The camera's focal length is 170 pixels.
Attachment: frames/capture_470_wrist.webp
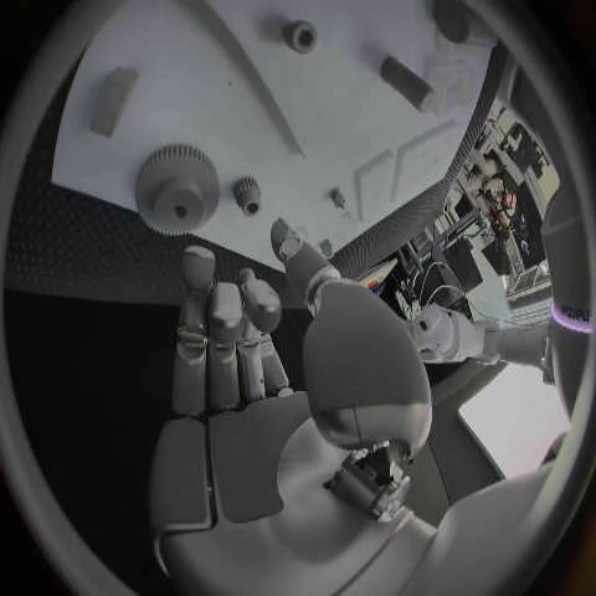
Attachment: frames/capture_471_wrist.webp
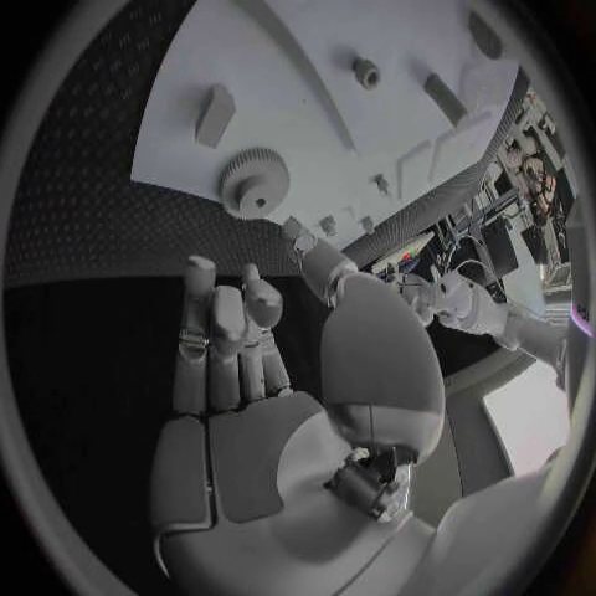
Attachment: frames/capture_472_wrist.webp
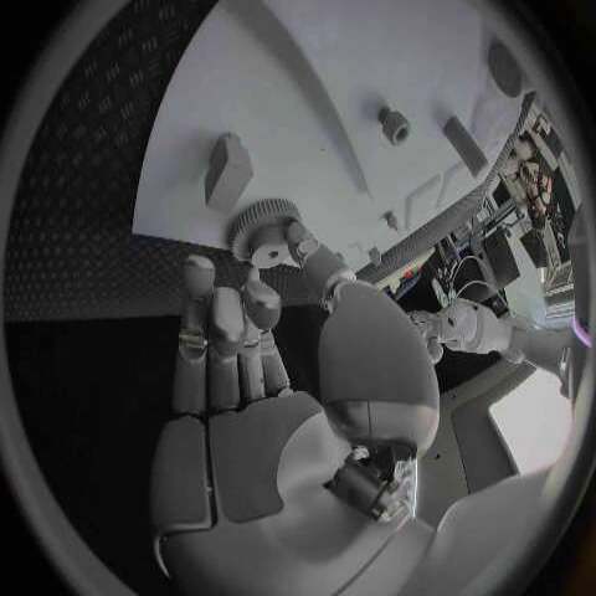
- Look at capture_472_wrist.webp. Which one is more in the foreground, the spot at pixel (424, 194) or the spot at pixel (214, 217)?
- The spot at pixel (214, 217).
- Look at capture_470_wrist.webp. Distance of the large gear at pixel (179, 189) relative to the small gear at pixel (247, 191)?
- Roughly 5.1 cm.
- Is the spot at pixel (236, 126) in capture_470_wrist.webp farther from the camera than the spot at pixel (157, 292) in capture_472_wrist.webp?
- No.
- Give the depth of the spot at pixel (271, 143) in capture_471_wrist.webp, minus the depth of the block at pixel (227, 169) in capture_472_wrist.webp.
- 5.2 cm.
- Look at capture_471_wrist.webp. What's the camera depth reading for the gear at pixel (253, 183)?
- Roughly 11.0 cm.
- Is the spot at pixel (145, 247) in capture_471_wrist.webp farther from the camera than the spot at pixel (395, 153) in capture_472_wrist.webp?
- Yes.
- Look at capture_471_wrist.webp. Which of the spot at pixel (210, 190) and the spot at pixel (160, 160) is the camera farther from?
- The spot at pixel (210, 190).
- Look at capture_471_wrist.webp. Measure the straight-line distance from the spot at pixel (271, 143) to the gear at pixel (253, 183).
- Roughly 2.8 cm.
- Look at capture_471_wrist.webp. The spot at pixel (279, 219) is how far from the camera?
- Roughly 19.6 cm.
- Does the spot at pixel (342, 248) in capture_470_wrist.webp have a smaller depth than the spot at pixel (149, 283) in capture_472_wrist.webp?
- No.
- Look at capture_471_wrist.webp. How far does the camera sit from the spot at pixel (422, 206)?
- Roughly 32.2 cm.
